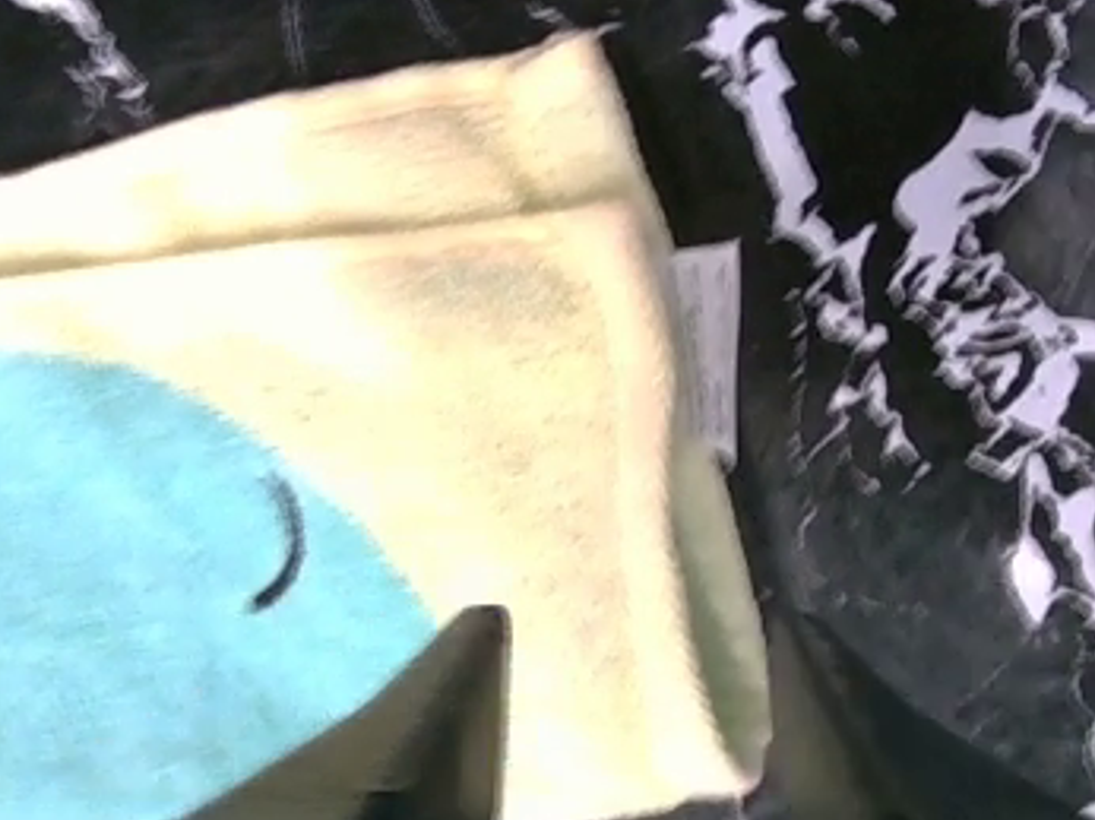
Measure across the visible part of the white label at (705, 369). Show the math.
Real span: about 3.0 cm
Opposite edges: (705, 248), (705, 438)
Span in pixels = 438 - 248 = 190 px
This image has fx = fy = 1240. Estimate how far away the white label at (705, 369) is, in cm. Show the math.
Depth = focal length * real span / span in pixels = 1240 * 3.0 / 190 = 19.6 cm
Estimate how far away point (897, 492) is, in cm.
20.7
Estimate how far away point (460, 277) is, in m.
0.198
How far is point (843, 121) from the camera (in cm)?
18.7
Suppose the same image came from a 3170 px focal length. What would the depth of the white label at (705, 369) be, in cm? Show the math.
Depth = focal length * real span / span in pixels = 3170 * 3.0 / 190 = 50.1 cm
